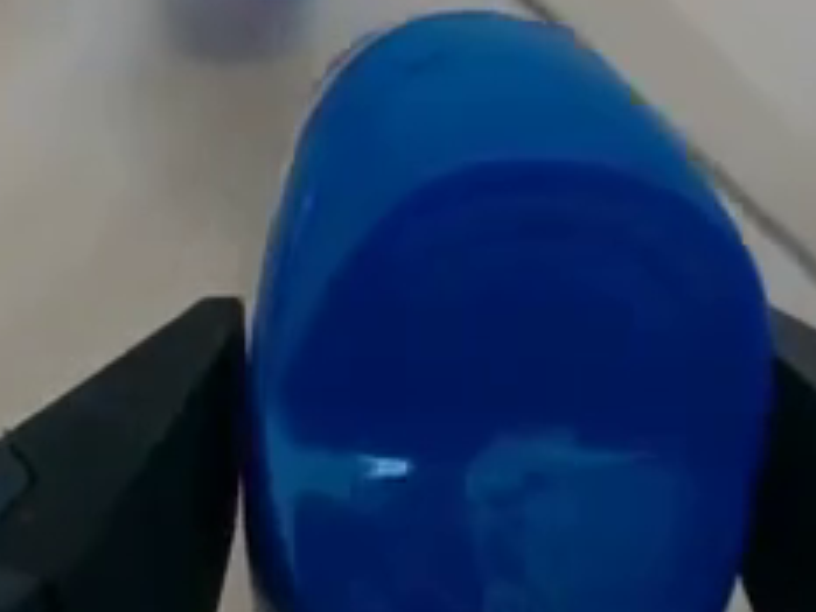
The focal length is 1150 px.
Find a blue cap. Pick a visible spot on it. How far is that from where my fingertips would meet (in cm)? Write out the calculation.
Where the fingertips would meet: pixel (479, 347), depth ≈ 10.9 cm
Blue cap: pixel (509, 344), depth ≈ 7.6 cm
Ahead = object depth − fingertip depth = 7.6 − 10.9 = -3.3 cm
Right of the fingertips ≈ -0.1 cm
Down from the fingertips ≈ -0.6 cm
Total distance = √(ahead² + right² + down²) = √((-3.3)² + (-0.1)² + (-0.6)²) = 3.4 cm
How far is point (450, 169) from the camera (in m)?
0.077
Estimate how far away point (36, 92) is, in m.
0.166
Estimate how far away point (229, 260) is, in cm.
16.9
